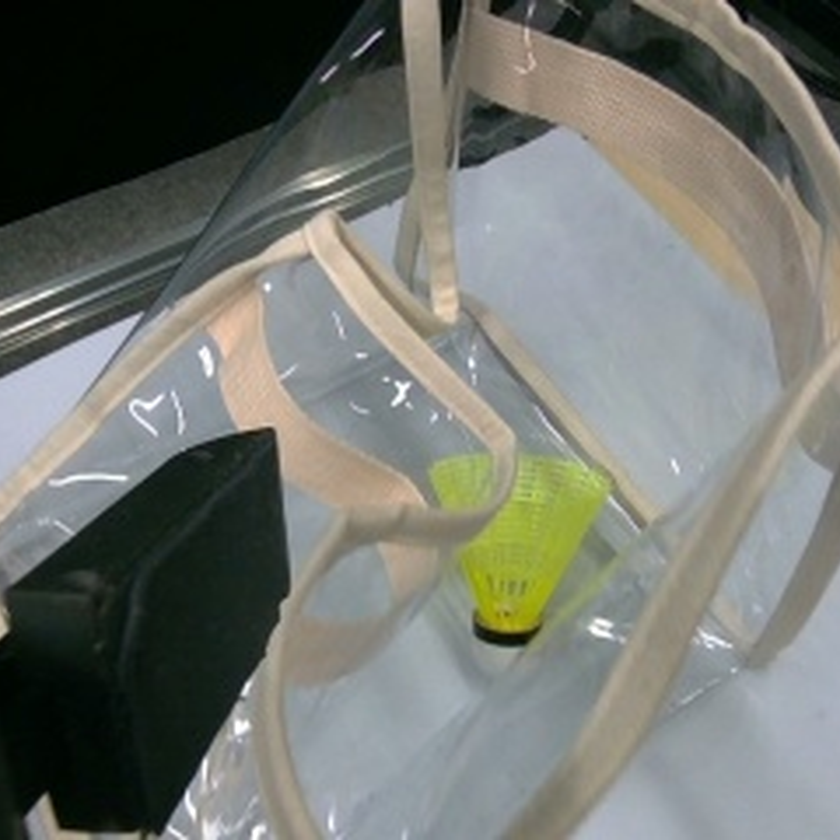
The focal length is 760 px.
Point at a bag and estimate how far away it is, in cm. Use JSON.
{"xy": [540, 288], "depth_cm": 39.0}
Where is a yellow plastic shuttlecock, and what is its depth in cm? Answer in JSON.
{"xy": [516, 558], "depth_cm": 27.3}
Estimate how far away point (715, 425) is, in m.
0.35
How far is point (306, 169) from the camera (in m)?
0.25
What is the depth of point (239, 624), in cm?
8.0
